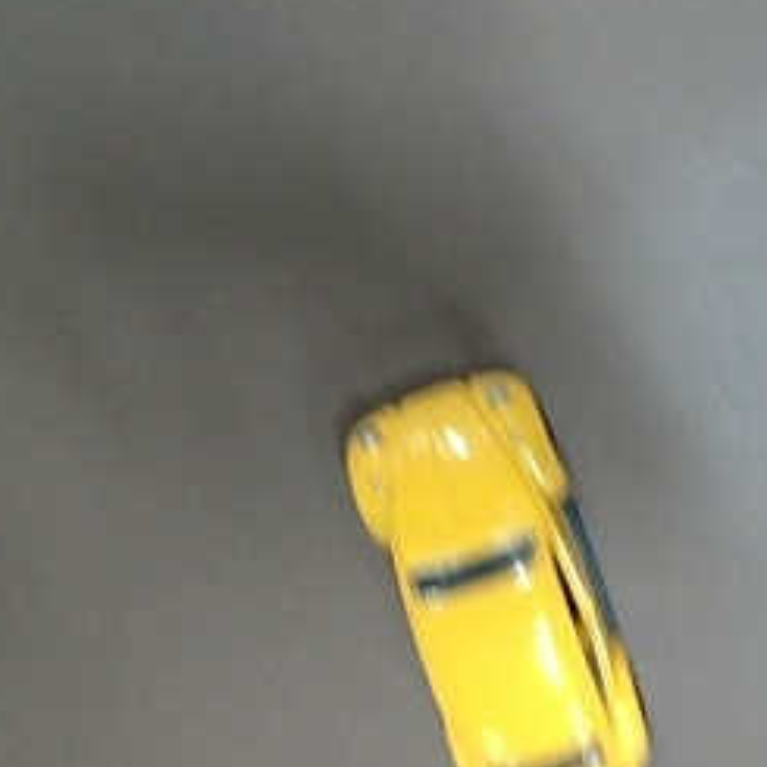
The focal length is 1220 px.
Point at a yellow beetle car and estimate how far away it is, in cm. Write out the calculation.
Location: (455, 471)
Edges: (413, 637), (595, 567)
Size in the image = √((595 − 413)² + (637 − 567)²) = 195 px
Real size ≈ 4.1 cm
Depth = focal length × real size / size in the image = 1220 × 4.1 / 195 = 25.7 cm
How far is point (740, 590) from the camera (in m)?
0.293
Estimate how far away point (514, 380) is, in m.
0.264
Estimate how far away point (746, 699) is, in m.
0.297
